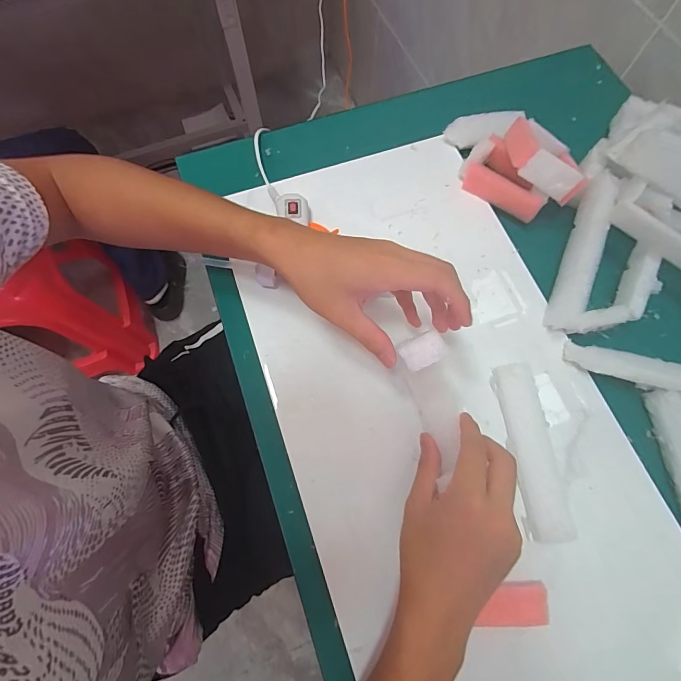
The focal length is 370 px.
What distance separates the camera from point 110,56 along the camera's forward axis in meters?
1.33

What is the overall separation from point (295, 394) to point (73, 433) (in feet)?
0.60

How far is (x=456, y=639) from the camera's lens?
0.24 metres

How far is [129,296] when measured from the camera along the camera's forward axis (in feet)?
3.66

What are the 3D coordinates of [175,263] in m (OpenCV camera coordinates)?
(-0.501, -0.236, 1.134)

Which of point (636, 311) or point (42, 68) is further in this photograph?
point (42, 68)

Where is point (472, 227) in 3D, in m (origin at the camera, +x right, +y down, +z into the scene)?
(0.148, -0.127, 0.419)

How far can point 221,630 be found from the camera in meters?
0.95

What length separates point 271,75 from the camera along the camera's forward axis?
1.61m

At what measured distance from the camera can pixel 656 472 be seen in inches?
13.40

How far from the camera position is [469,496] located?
25.3cm

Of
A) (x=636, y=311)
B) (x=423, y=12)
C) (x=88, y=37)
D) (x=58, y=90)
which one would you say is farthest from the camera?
(x=58, y=90)

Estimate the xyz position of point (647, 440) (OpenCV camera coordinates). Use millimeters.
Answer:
(291, 95, 353)

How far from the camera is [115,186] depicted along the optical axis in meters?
0.31

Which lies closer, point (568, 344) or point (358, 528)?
point (358, 528)

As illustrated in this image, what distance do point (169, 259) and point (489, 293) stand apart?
1.01m

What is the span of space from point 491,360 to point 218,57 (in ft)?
5.05

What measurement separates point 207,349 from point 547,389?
1.434 feet

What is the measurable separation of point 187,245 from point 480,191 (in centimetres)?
32.3

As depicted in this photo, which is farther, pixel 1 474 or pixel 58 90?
pixel 58 90

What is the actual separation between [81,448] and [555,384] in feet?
1.39

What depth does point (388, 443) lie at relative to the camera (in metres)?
0.34

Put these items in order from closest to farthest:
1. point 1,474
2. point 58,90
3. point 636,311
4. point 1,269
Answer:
1. point 1,474
2. point 1,269
3. point 636,311
4. point 58,90
